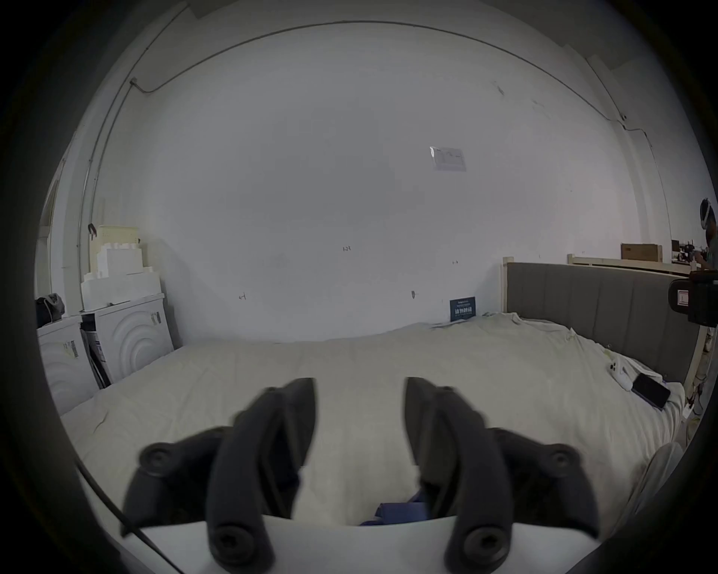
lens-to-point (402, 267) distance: 1141 mm.
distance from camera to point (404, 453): 338 mm.
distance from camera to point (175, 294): 1112 mm.
